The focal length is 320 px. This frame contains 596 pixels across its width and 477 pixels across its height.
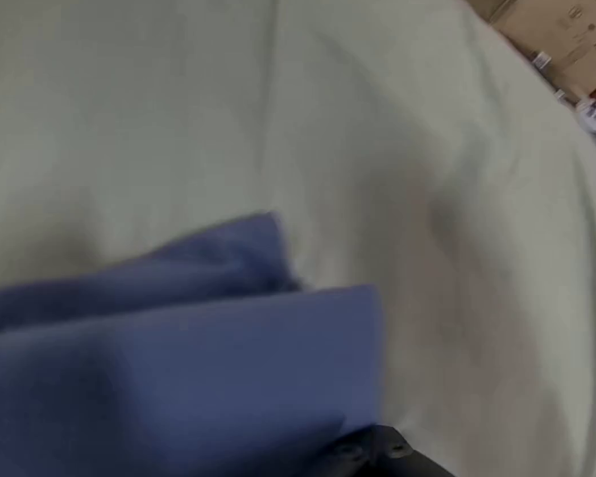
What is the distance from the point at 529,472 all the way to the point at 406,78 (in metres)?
0.251

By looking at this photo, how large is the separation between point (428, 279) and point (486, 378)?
5.4 cm

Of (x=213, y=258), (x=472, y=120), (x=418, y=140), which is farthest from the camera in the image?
(x=472, y=120)

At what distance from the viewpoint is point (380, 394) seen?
10.1cm

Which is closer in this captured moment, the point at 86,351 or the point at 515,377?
the point at 86,351

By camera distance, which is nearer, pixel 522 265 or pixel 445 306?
pixel 445 306

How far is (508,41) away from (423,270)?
0.608 m

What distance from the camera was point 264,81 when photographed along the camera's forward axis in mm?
147

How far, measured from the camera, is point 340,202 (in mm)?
128

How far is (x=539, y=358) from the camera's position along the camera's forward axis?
0.131 meters

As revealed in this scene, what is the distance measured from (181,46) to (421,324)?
17.5 cm

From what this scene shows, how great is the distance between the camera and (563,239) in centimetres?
18.5

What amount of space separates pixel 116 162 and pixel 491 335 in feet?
0.566

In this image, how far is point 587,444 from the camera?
11.9cm

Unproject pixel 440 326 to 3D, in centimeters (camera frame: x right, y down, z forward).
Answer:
(5.8, 3.5, 11.9)

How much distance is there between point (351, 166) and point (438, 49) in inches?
8.14

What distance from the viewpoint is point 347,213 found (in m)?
0.127

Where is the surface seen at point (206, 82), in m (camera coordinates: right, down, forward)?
(-0.044, -0.071, 0.137)

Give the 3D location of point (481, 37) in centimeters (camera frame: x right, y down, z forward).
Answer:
(22.5, -28.9, 34.4)

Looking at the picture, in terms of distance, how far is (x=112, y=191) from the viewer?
0.335ft

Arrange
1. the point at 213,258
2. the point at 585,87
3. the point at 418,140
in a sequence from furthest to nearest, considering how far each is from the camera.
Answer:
the point at 585,87 → the point at 418,140 → the point at 213,258

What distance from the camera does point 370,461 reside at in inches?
2.84

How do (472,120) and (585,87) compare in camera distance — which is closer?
(472,120)
